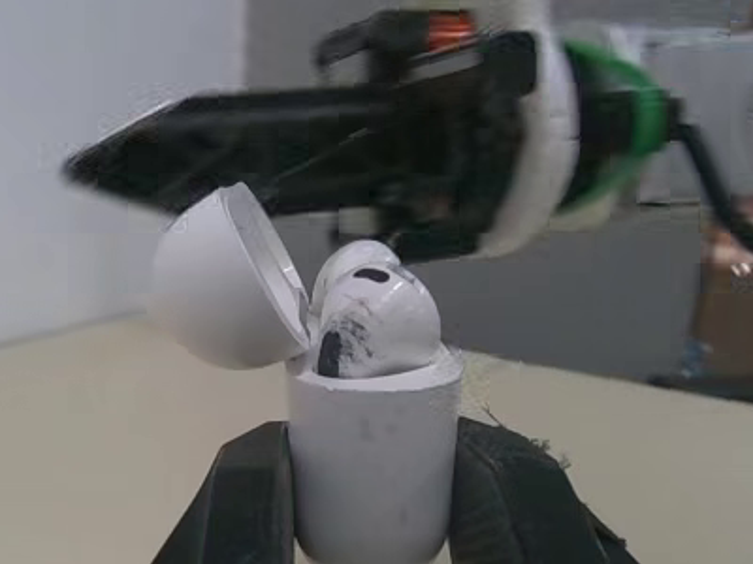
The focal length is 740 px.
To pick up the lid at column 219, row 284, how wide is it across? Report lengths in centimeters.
1.8 centimeters

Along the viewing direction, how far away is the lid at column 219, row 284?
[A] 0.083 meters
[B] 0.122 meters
[A]

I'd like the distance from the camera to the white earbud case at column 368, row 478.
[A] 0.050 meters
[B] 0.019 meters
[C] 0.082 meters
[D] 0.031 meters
[C]

